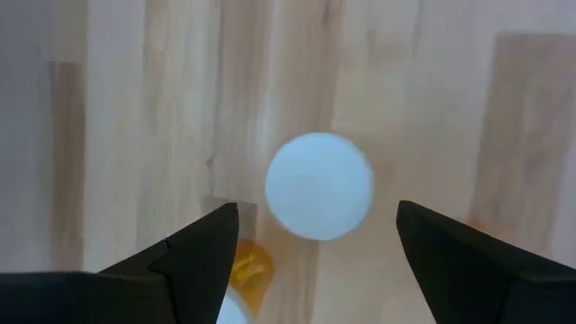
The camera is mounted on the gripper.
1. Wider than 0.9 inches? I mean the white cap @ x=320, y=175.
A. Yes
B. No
A
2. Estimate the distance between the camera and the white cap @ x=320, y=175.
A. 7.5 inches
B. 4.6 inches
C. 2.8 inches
B
